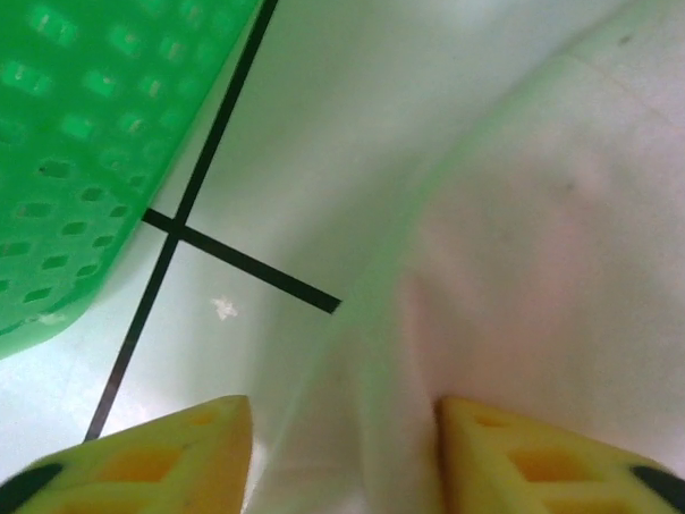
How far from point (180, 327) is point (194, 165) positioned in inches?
1.62

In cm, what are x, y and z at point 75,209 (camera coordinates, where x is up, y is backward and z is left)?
(0.9, -7.9, 4.8)

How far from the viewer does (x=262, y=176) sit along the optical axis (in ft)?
0.358

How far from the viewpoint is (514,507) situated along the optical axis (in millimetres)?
59

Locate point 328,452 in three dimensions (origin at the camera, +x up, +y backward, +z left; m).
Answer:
(-0.043, -0.100, 0.003)

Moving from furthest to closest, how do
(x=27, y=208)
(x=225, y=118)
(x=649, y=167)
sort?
(x=225, y=118), (x=649, y=167), (x=27, y=208)

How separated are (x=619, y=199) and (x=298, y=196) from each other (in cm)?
6.8

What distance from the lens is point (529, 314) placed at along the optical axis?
0.309 ft

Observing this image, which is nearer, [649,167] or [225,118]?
[649,167]

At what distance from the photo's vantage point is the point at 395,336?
9.8 centimetres

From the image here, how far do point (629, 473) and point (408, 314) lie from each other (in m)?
0.047

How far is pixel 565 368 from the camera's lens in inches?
3.63

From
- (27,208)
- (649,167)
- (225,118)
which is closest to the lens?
(27,208)

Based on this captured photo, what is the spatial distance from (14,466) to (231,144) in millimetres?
109

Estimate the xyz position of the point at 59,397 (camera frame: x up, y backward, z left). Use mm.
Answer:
(-38, -121, 77)

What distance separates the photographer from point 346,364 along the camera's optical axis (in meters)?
0.102

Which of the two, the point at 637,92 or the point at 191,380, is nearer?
the point at 637,92

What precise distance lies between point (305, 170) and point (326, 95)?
0.018 meters

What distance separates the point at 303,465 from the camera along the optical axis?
0.342ft

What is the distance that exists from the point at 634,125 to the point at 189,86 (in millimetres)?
92

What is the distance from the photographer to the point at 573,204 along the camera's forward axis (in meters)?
0.093

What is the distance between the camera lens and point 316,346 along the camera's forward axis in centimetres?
10.5
